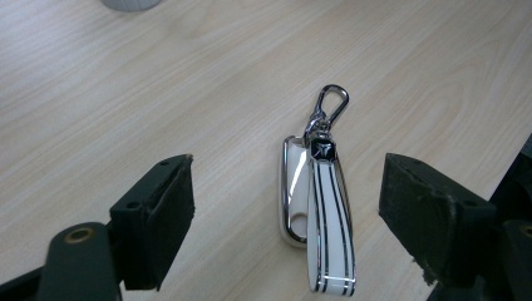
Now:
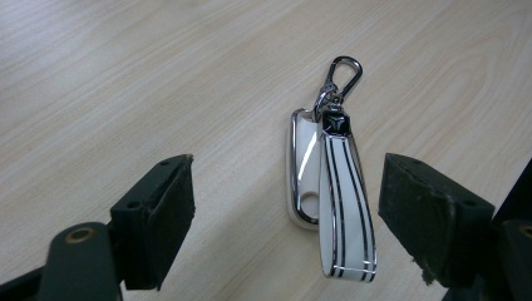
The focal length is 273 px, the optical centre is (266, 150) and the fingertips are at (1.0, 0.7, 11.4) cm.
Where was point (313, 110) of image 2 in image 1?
[303, 137]
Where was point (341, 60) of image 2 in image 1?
[330, 89]
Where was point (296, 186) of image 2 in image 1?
[287, 207]
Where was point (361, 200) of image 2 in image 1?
[344, 221]
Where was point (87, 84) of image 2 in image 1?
[96, 112]
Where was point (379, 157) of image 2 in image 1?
[364, 178]
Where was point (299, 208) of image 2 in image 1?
[289, 228]
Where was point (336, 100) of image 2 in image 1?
[324, 127]
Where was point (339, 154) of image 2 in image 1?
[325, 179]
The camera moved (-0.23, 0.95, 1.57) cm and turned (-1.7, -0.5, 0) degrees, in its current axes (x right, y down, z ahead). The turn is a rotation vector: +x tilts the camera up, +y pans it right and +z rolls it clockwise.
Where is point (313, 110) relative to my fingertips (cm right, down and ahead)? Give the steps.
In image 1: (303, 137)
Lens distortion: small
Without the rotation = (303, 137) rotated by (1.7, 0.5, 0) degrees = (306, 129)
Disparity in y = 129 − 110 = 19 px
Pixels from centre = 129 − 150 = -21 px
Depth = (focal length × move down − pixels from centre × move ahead) ÷ disparity = (273 × 0.95 − (-21) × 1.57) ÷ 19 = (259.35 − (-32.97)) ÷ 19 = 292.32 ÷ 19 = 15.4 cm
Right of the camera = (x − centre x) × depth ÷ focal length = (313 − 266) × 15.4 ÷ 273 = 2.7 cm
Down from the camera = (y − centre y) × depth ÷ focal length = (110 − 150) × 15.4 ÷ 273 = -2.3 cm
Offset = (right, down, depth) − fingertips = (2.7, -2.3, 15.4) − (1.0, 0.7, 11.4) = (1.7, -3.0, 4.0) cm
Is that point where the fingertips would close? no
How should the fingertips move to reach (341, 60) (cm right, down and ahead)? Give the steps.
In image 1: (330, 89)
Lens distortion: small
Without the rotation = (330, 89) rotated by (1.7, 0.5, 0) degrees = (333, 80)
Disparity in y = 80 − 60 = 20 px
Pixels from centre = 80 − 150 = -70 px
Depth = (focal length × move down − pixels from centre × move ahead) ÷ disparity = (273 × 0.95 − (-70) × 1.57) ÷ 20 = (259.35 − (-109.9)) ÷ 20 = 369.25 ÷ 20 = 18.5 cm
Right of the camera = (x − centre x) × depth ÷ focal length = (341 − 266) × 18.5 ÷ 273 = 5.1 cm
Down from the camera = (y − centre y) × depth ÷ focal length = (60 − 150) × 18.5 ÷ 273 = -6.1 cm
Offset = (right, down, depth) − fingertips = (5.1, -6.1, 18.5) − (1.0, 0.7, 11.4) = (4.1, -6.8, 7.1) cm
Is that point where the fingertips would close? no
